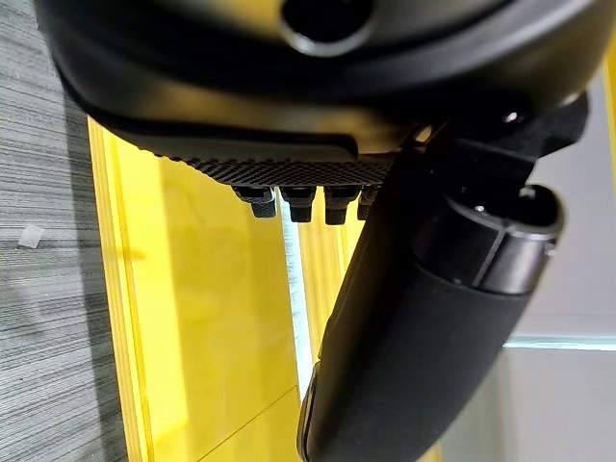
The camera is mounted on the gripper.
In this image, the depth of the spot at (524,271) is roughly 2.4 inches.
The actual distance between the spot at (10,402) and the spot at (326,346) is close to 27.8 inches.
The camera depth at the spot at (38,393) is 20.5 inches.
From the viewpoint of this photo, the spot at (326,346) is 3.6 inches away.
From where the picture was taken, the spot at (32,243) is about 20.9 inches away.
The distance between the lens and the spot at (46,441) is 20.5 inches.
In camera coordinates, the spot at (10,402) has a depth of 19.0 inches.
